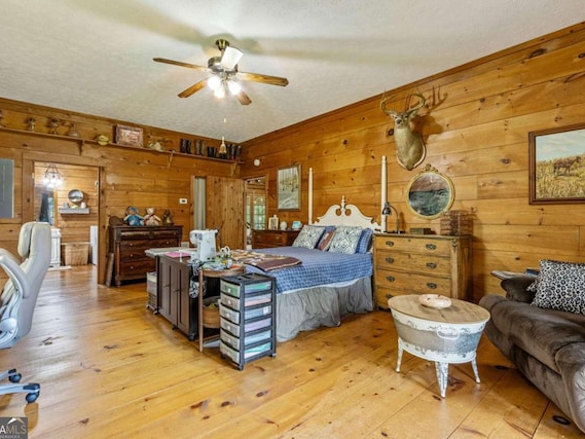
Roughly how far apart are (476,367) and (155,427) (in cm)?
212

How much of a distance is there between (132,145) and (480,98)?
532 centimetres

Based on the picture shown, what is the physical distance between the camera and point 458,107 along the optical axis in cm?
347

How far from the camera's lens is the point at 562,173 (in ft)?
9.07

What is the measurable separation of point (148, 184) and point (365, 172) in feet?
13.1

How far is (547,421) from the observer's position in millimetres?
1707

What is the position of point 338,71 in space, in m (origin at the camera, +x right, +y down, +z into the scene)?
(0.53, -1.69, 3.49)

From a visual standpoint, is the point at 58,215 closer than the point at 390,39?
No

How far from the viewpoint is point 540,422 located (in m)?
1.70

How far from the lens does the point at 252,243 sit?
5492mm

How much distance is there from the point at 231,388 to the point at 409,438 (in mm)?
1108

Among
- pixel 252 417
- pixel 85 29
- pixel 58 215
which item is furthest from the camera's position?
pixel 58 215

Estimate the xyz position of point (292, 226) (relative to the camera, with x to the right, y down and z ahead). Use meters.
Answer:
(0.00, 0.13, 5.43)

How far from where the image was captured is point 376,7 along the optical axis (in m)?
2.43

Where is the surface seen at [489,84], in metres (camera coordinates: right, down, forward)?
(2.07, -1.41, 3.23)

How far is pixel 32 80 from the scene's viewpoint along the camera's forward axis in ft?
12.3

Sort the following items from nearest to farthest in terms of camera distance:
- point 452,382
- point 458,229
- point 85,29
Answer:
point 452,382
point 85,29
point 458,229

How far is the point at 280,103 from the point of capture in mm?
4452

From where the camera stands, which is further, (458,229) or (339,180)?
(339,180)

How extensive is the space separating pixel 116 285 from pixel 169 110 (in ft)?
9.71

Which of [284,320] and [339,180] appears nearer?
[284,320]

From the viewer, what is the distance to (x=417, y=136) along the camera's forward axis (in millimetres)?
3721

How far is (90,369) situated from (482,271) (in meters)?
3.72
